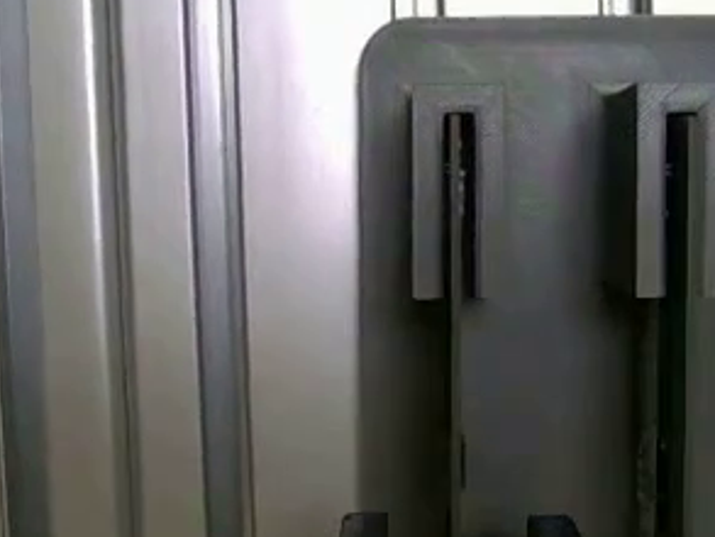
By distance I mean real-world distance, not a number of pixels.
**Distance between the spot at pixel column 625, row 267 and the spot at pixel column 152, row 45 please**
3.8 inches

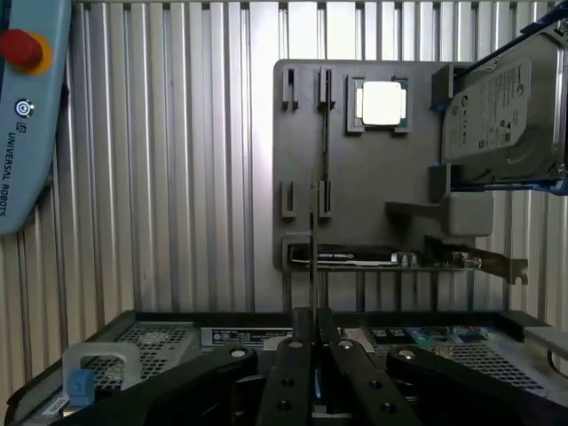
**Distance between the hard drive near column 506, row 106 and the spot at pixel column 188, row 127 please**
11.2 inches

